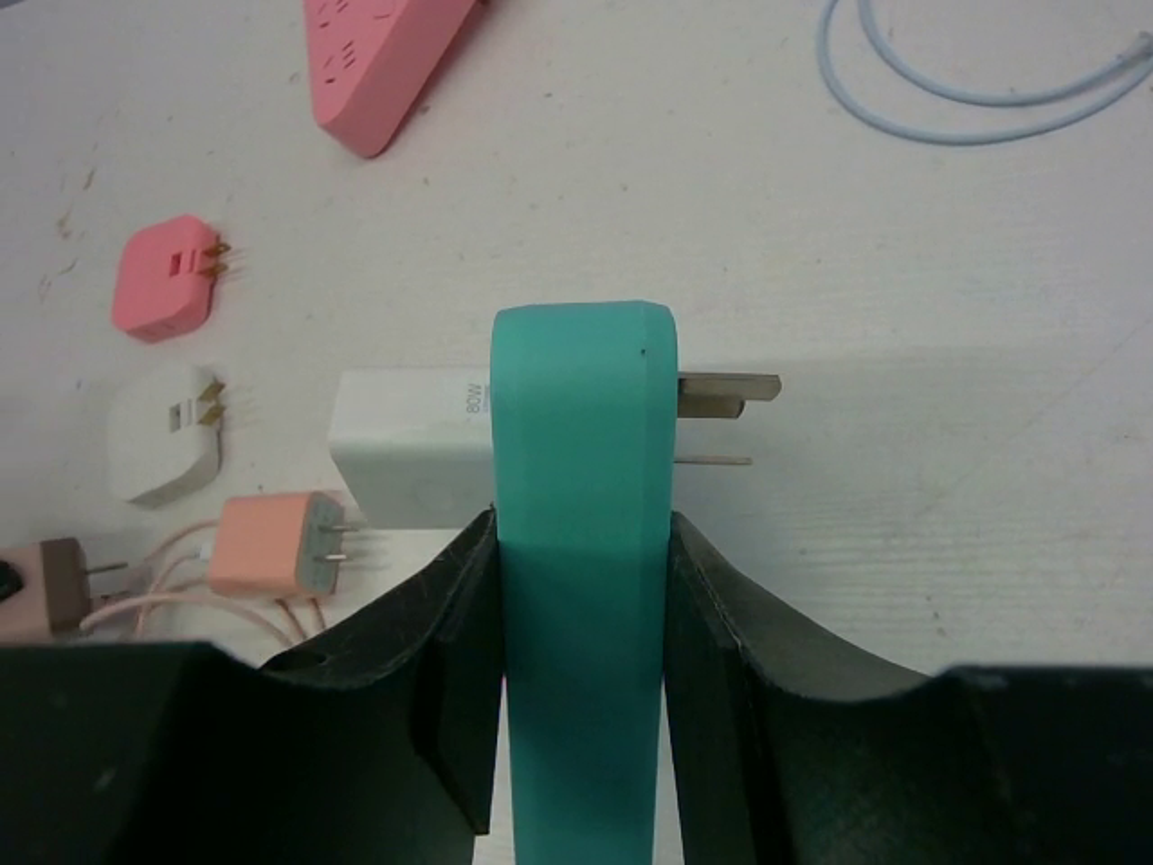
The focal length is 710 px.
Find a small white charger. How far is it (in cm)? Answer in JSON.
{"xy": [166, 415], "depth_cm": 34.1}
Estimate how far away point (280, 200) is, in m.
0.38
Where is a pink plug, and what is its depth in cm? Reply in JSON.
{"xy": [170, 262], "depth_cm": 37.5}
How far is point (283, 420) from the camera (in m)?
0.34
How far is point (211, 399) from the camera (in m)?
0.34
